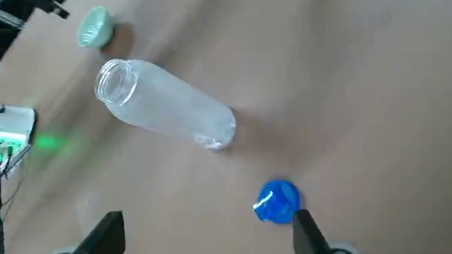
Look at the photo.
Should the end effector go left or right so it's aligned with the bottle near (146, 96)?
left

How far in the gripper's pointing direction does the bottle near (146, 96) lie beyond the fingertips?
8.3 inches

